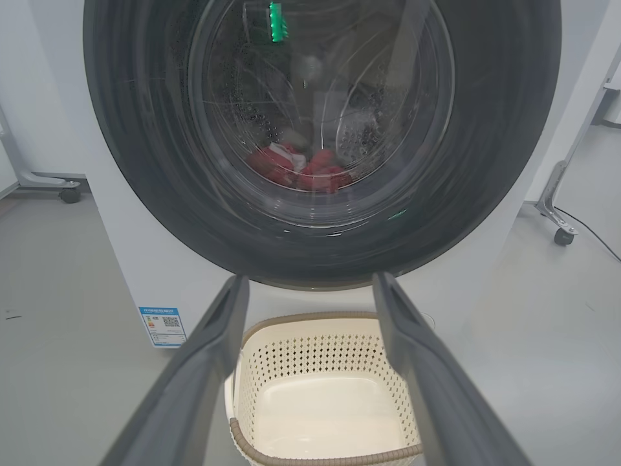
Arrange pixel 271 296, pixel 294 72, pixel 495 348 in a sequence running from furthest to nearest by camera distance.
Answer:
1. pixel 495 348
2. pixel 271 296
3. pixel 294 72

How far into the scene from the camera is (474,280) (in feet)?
1.588

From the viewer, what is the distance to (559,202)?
1.239m

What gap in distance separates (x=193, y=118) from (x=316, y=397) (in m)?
0.454

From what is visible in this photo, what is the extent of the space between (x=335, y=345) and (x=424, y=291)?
0.167 meters

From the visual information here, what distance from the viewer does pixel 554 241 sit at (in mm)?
993

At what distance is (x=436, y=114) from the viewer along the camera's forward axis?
1.165ft

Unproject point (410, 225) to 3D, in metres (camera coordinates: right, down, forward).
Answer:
(0.121, -0.008, 0.390)

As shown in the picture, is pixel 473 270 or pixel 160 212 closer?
pixel 160 212

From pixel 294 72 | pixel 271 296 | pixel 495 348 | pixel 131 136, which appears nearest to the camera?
pixel 131 136

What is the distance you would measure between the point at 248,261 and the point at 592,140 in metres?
2.677

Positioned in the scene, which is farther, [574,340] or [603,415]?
[574,340]

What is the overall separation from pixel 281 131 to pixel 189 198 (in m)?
0.161

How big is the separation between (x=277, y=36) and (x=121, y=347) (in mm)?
579

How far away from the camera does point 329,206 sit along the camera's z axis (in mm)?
427

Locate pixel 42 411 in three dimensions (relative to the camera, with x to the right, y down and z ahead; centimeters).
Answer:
(-41.5, 27.8, 47.0)

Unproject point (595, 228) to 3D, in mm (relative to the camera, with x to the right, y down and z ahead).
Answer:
(990, -17, 1092)

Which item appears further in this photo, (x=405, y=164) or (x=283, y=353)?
(x=283, y=353)

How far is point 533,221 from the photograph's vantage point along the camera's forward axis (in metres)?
1.085

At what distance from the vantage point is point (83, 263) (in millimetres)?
756

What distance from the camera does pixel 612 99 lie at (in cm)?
244.8

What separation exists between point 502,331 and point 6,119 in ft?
4.586

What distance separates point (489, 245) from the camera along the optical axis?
1.464 feet
